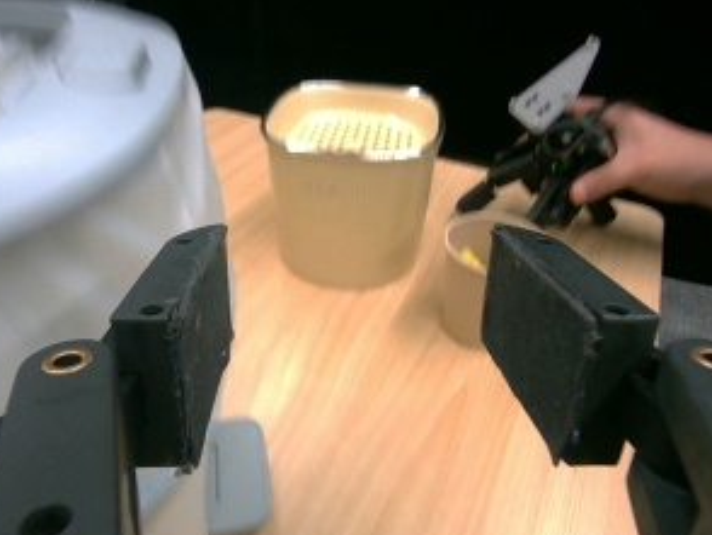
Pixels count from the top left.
1. How far does the cup @ (352, 131) extend at its longest? [mm] Format: JSON
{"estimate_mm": 188}
2. Is the cup @ (352, 131)'s width under 60 mm? Format: JSON
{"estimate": false}
3. What is the depth value of the cup @ (352, 131)? [mm] Format: JSON
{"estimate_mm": 465}
